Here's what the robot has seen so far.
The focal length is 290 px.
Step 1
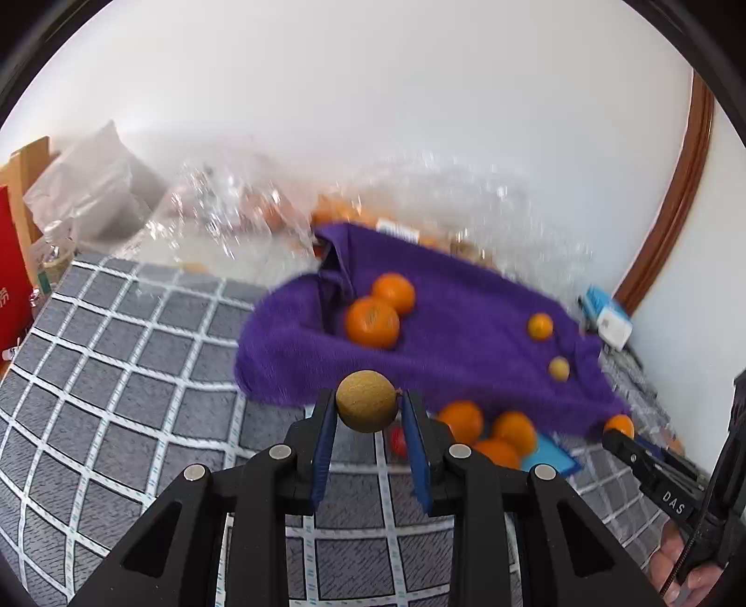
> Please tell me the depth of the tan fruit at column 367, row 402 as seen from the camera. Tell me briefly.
The tan fruit at column 367, row 402 sits about 108 mm away.
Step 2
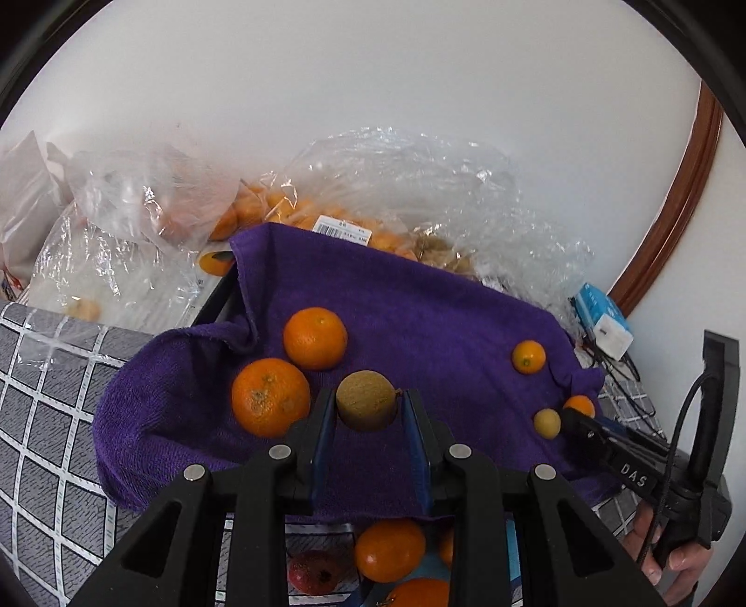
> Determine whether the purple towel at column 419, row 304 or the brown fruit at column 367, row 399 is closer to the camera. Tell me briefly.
The brown fruit sits closer.
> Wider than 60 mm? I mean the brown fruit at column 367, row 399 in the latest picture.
no
